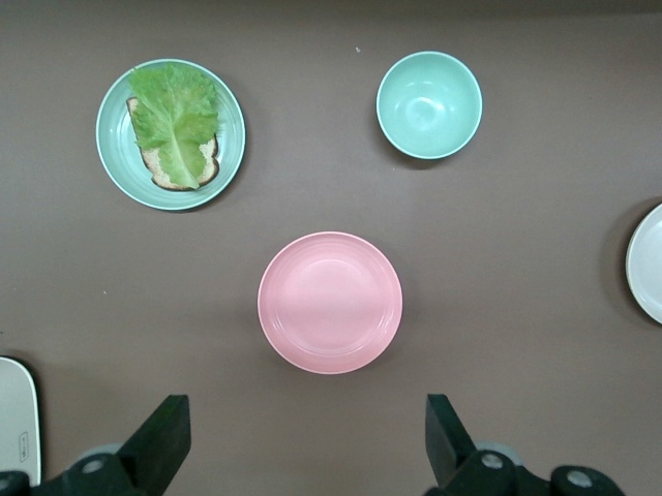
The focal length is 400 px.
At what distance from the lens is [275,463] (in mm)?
584

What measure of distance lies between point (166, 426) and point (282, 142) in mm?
475

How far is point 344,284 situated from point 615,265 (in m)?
0.388

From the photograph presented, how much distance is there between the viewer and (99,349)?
0.574 meters

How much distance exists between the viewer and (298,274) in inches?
22.17

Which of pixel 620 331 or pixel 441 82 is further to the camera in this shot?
pixel 620 331

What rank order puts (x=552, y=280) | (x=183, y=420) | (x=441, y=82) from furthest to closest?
1. (x=552, y=280)
2. (x=441, y=82)
3. (x=183, y=420)

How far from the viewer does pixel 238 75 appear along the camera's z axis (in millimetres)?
549

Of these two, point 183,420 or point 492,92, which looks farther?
point 492,92

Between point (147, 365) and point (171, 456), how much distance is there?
0.501 meters

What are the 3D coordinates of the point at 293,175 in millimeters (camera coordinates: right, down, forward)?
(-57, -108, 559)

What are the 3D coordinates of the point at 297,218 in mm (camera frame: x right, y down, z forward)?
(-52, -48, 563)

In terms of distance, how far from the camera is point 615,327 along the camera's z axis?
57.3 cm

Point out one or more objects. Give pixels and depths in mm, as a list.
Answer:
- salmon-pink plate (329, 301): 566 mm

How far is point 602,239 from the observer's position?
0.564 m

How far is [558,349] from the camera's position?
574mm

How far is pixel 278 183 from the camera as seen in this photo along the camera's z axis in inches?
22.02

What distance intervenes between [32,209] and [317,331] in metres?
0.436
